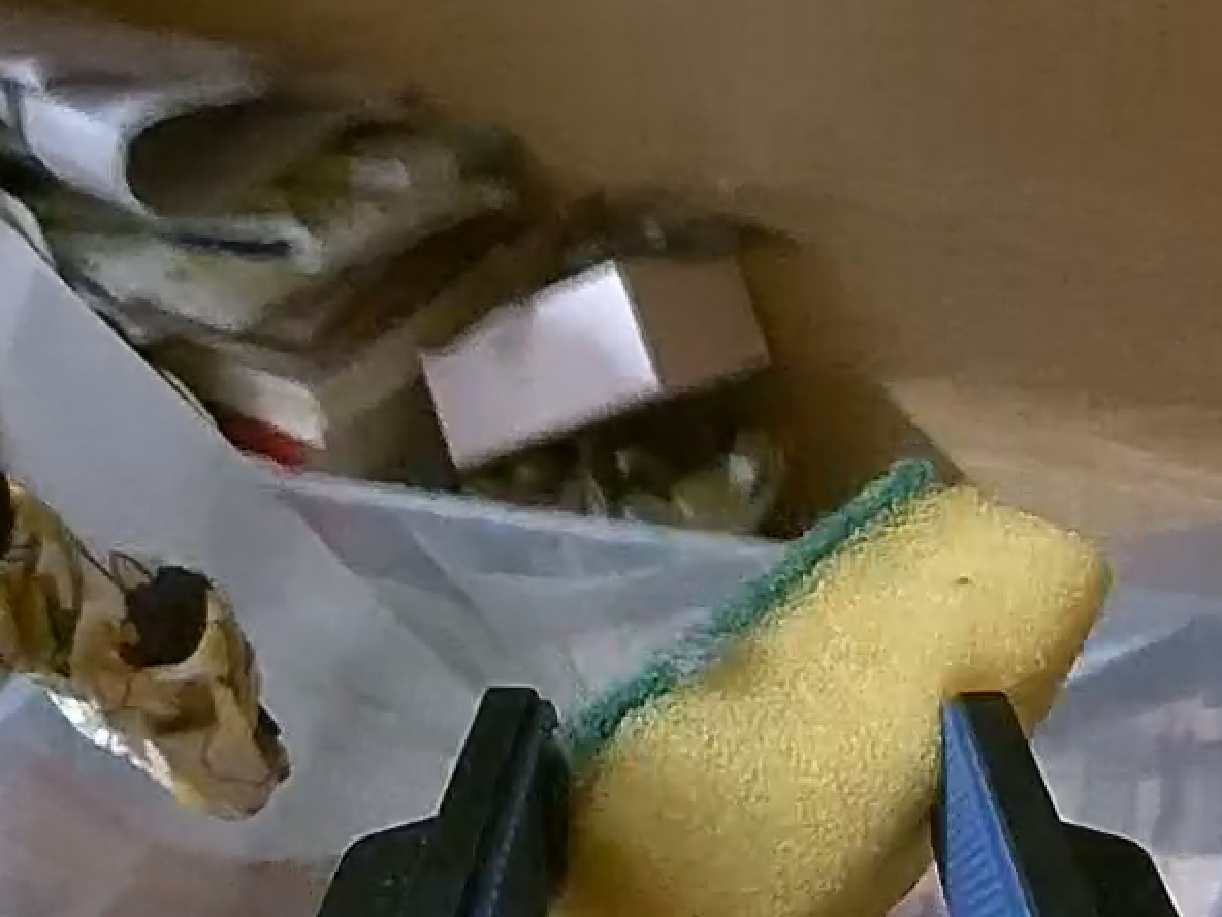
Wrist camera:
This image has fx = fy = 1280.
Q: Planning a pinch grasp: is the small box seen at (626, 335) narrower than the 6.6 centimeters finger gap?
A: Yes
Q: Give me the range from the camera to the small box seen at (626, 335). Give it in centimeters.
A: I'd say 32.1 centimeters.
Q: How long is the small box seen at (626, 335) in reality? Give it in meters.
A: That's around 0.094 meters.
